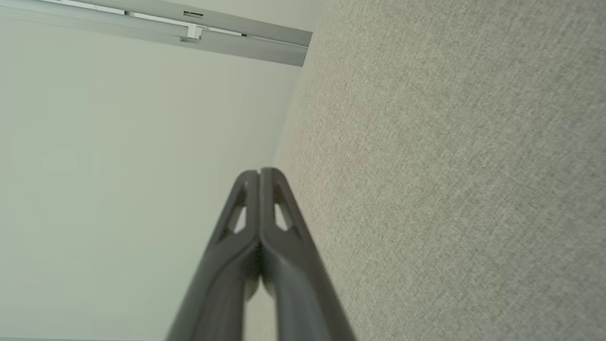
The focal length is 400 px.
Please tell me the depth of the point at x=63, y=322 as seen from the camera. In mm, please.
It's 996 millimeters away.

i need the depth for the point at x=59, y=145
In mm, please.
About 721 millimeters from the camera.

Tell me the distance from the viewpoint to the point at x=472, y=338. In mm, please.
Estimated at 189 millimeters.

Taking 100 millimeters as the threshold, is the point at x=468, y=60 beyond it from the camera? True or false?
True.

